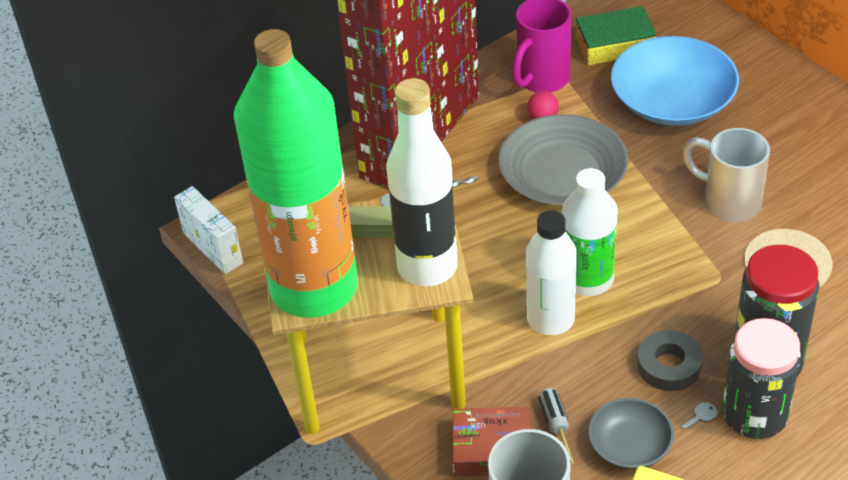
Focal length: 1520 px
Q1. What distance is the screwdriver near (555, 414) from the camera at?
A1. About 1.58 metres from the camera.

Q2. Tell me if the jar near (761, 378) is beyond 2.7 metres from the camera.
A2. No.

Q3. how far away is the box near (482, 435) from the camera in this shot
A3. Roughly 1.56 metres from the viewpoint.

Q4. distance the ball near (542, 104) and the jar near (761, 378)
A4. Around 0.53 metres, point to point.

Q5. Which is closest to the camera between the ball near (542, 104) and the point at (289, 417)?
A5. The ball near (542, 104), I think.

